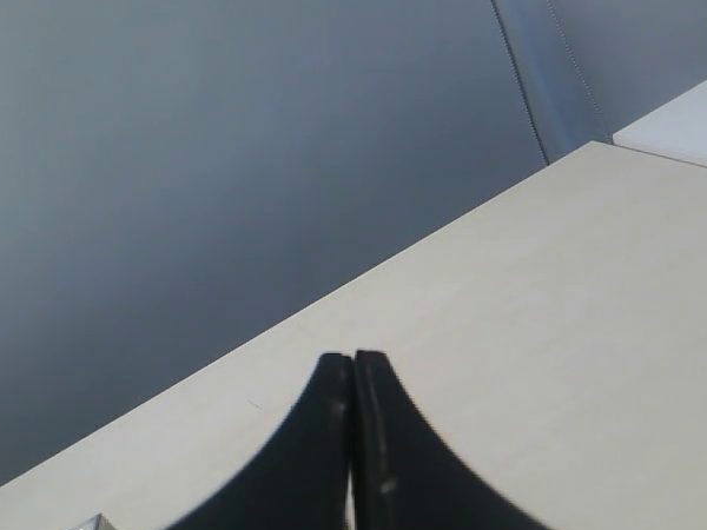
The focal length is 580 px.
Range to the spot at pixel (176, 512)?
49.9 centimeters
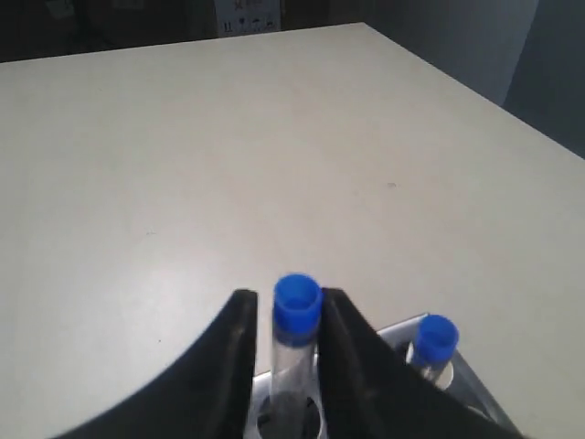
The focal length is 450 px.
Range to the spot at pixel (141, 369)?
25.6 centimeters
